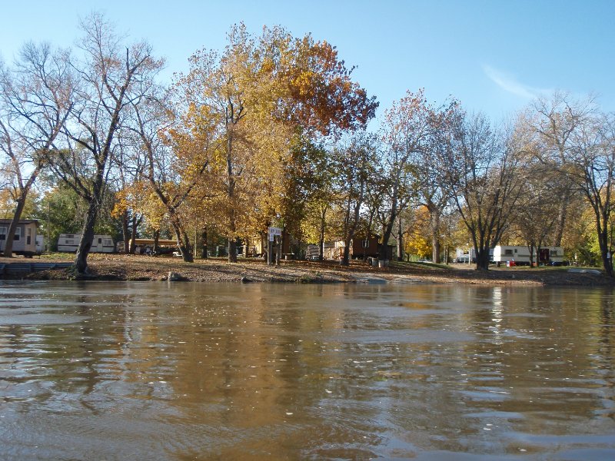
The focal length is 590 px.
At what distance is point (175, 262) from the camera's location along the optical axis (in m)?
41.9

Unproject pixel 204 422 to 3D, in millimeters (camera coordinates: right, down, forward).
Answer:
(-1079, 2017, 6215)

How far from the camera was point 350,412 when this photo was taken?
6.69m

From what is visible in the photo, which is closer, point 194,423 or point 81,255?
point 194,423

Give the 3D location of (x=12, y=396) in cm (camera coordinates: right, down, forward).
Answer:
(-355, 200, 712)

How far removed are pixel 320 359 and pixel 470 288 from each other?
29104 millimetres

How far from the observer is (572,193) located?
50.0 m

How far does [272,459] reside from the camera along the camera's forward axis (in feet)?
17.1

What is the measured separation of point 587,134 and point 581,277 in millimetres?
11930

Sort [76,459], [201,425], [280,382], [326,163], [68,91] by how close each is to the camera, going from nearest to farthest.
1. [76,459]
2. [201,425]
3. [280,382]
4. [68,91]
5. [326,163]

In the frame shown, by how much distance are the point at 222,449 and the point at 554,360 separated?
6.85 meters

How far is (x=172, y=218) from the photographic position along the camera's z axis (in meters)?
40.1

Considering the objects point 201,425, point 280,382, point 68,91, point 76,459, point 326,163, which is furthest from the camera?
point 326,163

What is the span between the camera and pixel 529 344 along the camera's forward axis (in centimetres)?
1198

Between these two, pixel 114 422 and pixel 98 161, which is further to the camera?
pixel 98 161

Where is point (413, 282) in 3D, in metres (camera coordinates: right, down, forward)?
(7.75, 3.81, 43.34)

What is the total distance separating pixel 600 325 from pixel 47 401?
14.0 meters

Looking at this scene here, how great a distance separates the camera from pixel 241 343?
11.4 meters

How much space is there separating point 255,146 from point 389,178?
16.4m

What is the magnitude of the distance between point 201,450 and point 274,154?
38038 mm

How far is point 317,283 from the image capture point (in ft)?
129

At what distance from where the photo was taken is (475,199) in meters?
51.5

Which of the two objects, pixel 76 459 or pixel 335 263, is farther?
pixel 335 263
